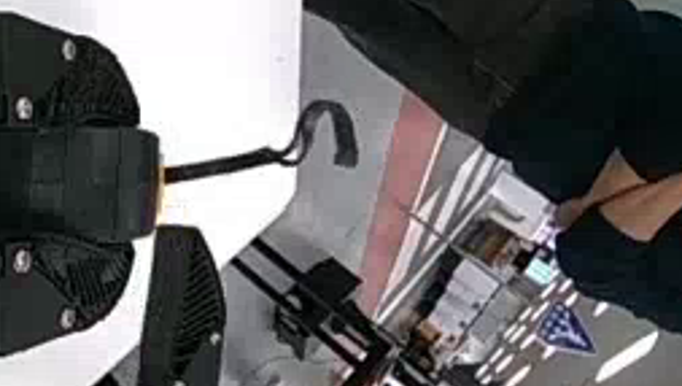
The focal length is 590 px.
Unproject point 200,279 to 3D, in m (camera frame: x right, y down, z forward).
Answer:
(-0.062, 0.038, 0.255)

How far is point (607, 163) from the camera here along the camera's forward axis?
2.963ft

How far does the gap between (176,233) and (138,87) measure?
27.2 centimetres

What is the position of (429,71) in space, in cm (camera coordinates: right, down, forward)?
(15.4, -21.3, 102.5)

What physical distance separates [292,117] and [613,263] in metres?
0.548

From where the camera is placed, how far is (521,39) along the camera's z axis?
92.2cm

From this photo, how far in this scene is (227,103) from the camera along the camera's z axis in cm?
60.6

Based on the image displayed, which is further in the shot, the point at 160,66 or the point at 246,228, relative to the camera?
the point at 246,228

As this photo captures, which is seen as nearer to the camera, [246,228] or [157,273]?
[157,273]

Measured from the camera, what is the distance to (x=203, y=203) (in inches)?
27.30

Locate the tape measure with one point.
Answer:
(41, 182)

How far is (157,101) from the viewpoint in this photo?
512 millimetres

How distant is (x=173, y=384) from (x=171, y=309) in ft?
0.101

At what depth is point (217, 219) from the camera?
0.750m

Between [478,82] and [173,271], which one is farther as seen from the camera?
[478,82]

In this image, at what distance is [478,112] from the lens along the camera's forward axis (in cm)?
100.2

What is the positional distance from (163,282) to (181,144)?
1.152 feet

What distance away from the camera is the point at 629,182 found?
0.881 metres
